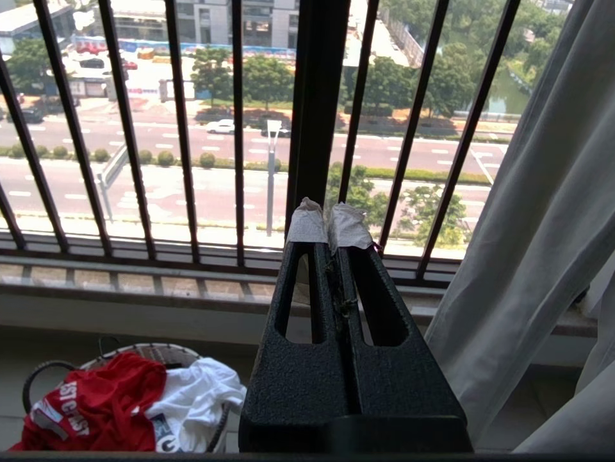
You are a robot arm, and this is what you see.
Distance (the laundry basket seen at 148,352, the red T-shirt seen at 96,405) - 20 centimeters.
estimated depth of the white T-shirt seen at 199,398 - 81 centimeters.
the white T-shirt seen at 199,398 ↔ the spot at 512,70 distance - 89 centimeters.
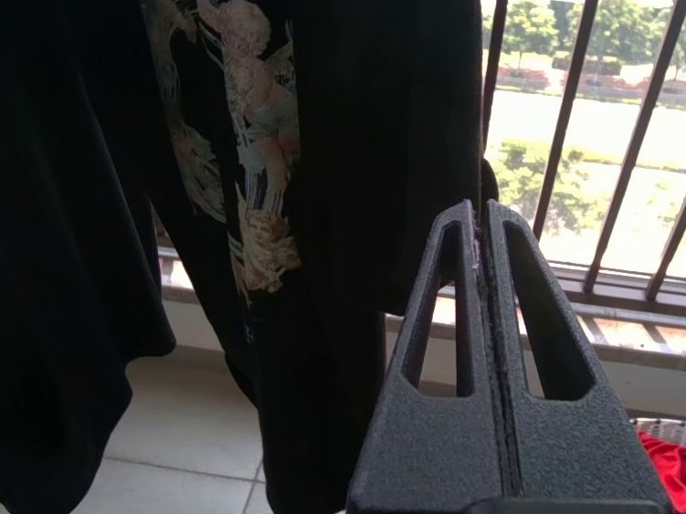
Distance (the spot at 667,51, the spot at 649,113) - 10 centimeters.
estimated depth of the spot at 584,233 - 111 centimeters.
the spot at 665,168 ↔ the spot at 652,410 distance - 55 centimeters.
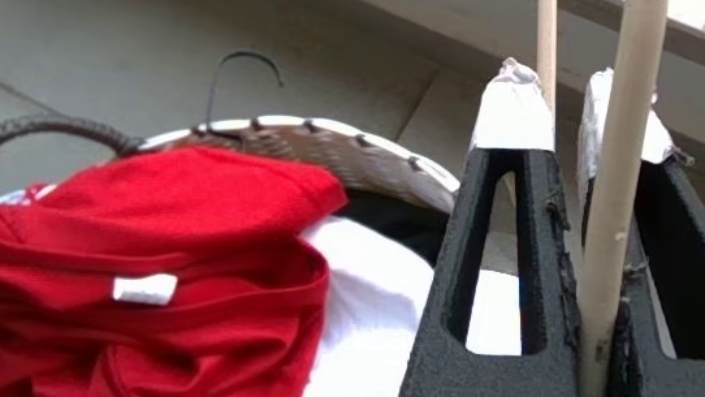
Distance (the spot at 135,280, the spot at 359,318) - 12 centimeters.
estimated depth of the spot at 340,115 - 94 centimeters.
the spot at 228,263 ↔ the spot at 340,115 distance - 46 centimeters.
